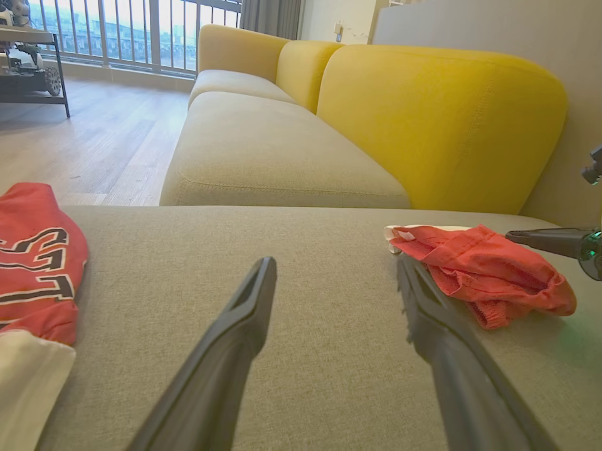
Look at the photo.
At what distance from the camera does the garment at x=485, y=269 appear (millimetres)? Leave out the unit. 269
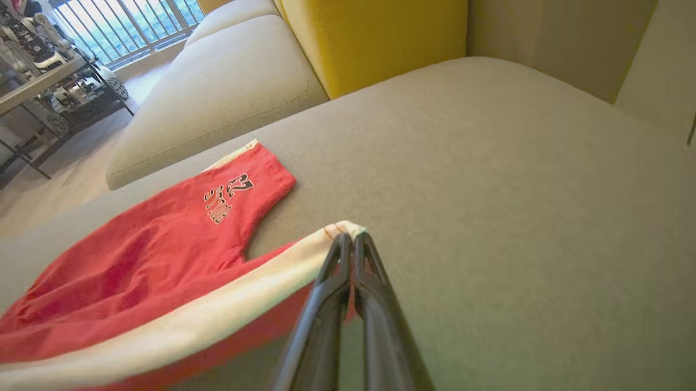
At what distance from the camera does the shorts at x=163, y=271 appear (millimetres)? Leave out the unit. 250
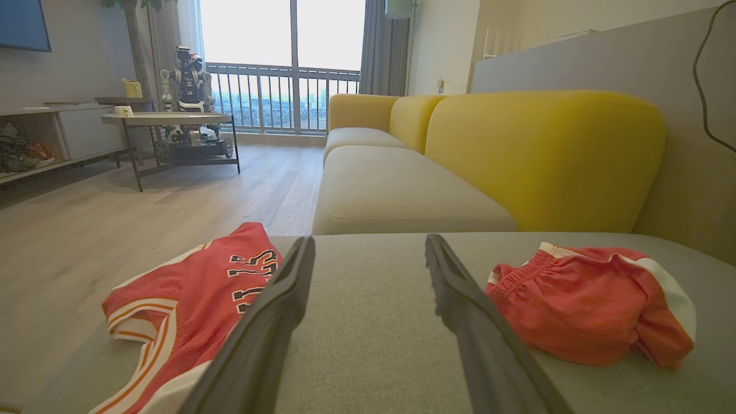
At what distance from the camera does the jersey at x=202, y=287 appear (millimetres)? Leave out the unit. 301
